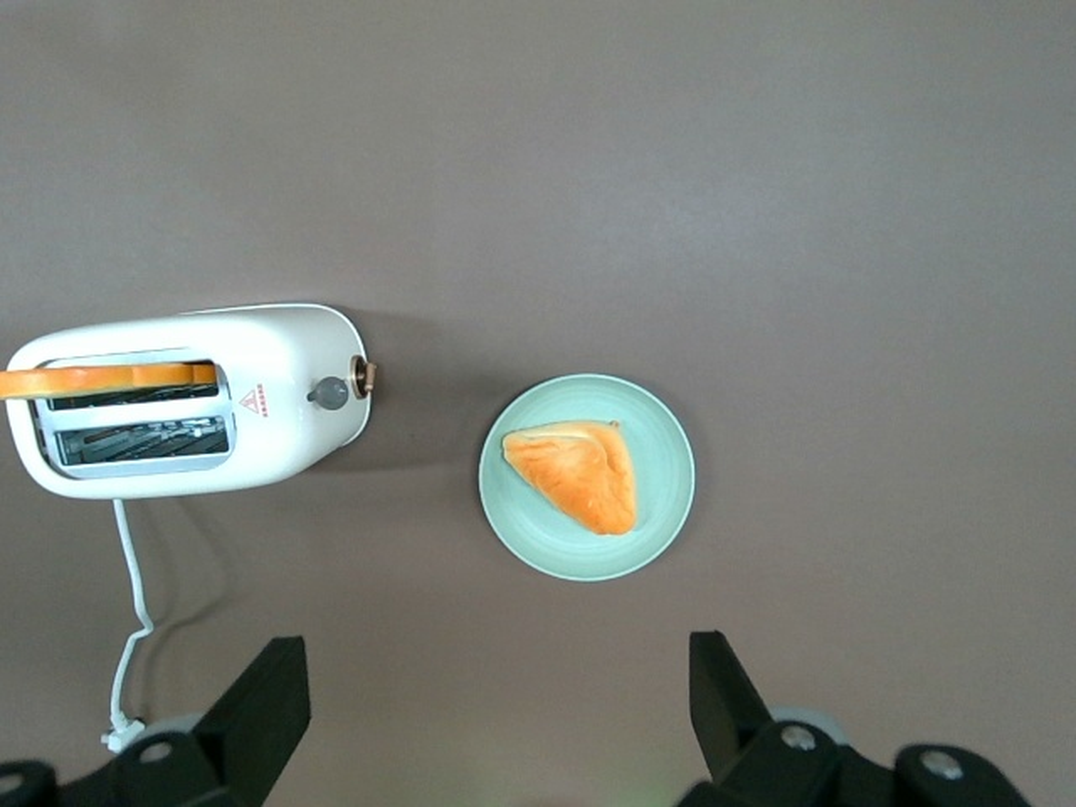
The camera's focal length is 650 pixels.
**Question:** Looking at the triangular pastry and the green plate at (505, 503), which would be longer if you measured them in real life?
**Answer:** The green plate

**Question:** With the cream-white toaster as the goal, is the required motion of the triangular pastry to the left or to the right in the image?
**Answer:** Left

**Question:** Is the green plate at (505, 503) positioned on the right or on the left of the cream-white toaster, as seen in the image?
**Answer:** Right

